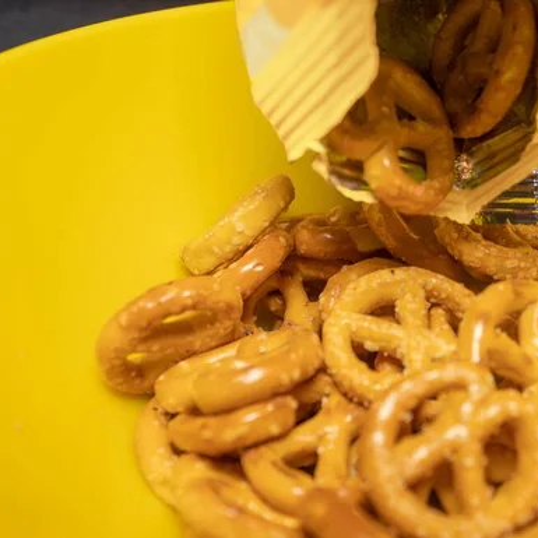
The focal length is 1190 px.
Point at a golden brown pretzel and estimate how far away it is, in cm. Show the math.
Location: (397, 136)
Edges: (380, 59), (419, 214)
Apparent size = sqrt((419 - 380)^2 + (214 - 59)^2) = 160 px
Actual size ≈ 4.2 cm
Distance from the camera = focal length * actual size / apparent size = 1190 * 4.2 / 160 = 31.2 cm
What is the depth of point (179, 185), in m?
0.38
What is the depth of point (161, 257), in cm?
37.2
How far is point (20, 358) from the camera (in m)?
0.33
